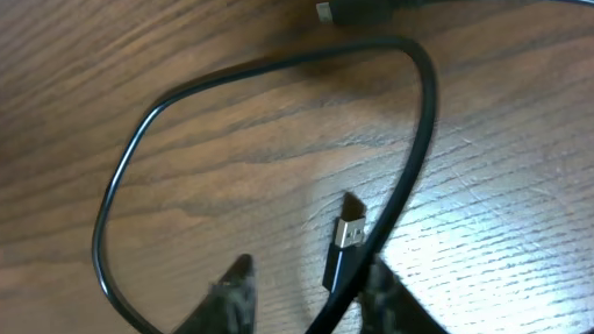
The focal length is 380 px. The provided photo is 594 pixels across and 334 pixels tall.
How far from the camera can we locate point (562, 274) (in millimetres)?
145

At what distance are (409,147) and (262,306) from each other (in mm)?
106

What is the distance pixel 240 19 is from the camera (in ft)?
0.500

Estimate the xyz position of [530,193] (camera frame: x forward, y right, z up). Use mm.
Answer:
(140, 87, -10)

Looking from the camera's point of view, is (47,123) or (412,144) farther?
(47,123)

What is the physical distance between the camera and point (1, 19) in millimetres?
185

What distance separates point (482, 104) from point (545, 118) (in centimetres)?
2.1

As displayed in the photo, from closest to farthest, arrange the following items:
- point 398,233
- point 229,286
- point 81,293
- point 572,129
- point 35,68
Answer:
point 229,286 < point 572,129 < point 398,233 < point 35,68 < point 81,293

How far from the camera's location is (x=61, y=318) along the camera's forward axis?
0.764 feet

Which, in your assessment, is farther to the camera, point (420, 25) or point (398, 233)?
point (398, 233)

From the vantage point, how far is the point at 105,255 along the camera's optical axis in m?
0.208

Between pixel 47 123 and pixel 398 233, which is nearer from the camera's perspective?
pixel 398 233

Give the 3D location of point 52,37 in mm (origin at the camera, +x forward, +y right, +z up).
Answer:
(180, -118, 63)

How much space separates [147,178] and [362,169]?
0.106 meters

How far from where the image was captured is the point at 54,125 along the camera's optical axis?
194mm

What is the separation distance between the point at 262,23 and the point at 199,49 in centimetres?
3.1

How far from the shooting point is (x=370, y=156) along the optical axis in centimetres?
15.3

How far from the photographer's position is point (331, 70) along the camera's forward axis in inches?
5.82

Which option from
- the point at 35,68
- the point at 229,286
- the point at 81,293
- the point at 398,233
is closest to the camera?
the point at 229,286

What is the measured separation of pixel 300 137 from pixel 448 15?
7.2 centimetres

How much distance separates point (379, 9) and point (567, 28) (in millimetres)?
63

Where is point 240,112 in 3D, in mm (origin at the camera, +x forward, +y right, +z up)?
(163, -25, 24)

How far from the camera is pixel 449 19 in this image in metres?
0.132
